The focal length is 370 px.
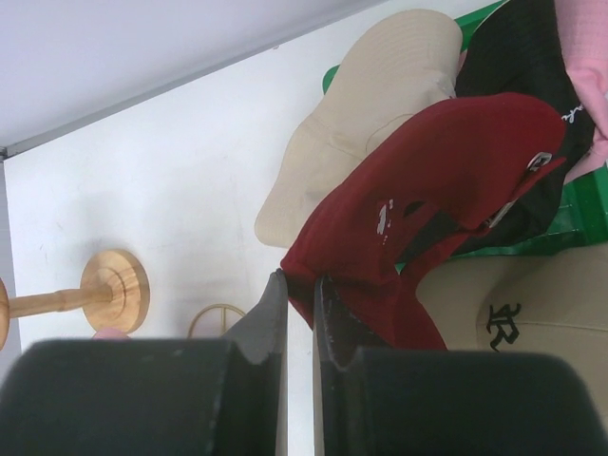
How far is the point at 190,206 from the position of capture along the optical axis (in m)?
0.600

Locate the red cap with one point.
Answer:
(427, 180)

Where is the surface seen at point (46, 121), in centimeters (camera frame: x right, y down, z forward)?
(-50.0, -21.6, 70.7)

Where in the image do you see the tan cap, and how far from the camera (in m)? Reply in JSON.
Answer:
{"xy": [556, 294], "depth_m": 0.295}

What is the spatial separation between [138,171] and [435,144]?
22.08 inches

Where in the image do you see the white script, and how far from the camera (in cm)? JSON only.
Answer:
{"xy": [572, 116], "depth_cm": 30.2}

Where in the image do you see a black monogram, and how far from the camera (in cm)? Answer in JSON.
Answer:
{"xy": [500, 318], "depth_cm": 33.0}

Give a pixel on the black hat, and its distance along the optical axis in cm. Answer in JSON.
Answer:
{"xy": [517, 48], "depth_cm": 31.3}

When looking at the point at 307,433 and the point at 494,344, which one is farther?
the point at 307,433

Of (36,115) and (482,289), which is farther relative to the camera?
(36,115)

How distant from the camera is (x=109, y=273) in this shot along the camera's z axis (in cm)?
63.7

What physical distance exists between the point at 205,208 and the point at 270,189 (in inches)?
4.71

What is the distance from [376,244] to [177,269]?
0.453 m

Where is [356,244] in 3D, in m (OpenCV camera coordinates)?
(0.031, 0.007, 0.221)

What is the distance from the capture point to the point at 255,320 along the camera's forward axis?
9.2cm

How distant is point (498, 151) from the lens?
0.262m

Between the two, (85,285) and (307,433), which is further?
(85,285)

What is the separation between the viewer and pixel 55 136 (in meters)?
0.745

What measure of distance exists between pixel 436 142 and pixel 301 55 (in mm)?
358

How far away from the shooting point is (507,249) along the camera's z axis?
40.4cm

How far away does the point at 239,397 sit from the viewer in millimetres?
42

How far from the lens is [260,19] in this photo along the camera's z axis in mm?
499
